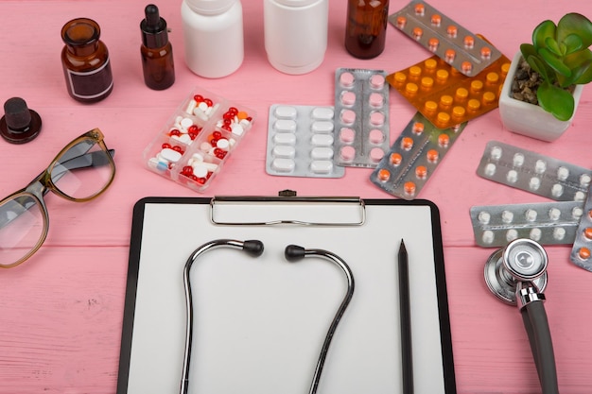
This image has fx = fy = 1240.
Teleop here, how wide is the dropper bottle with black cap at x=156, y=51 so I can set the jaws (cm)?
Looks like 2.6 cm.
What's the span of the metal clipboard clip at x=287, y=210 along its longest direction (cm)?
Around 12.1 cm long.
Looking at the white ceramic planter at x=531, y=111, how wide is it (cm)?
About 6.2 cm.
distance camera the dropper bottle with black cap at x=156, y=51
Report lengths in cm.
Maybe 100.8 cm.
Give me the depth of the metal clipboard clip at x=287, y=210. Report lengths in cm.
Depth: 96.5 cm.
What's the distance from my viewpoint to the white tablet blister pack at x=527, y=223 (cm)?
About 96.7 cm from the camera.
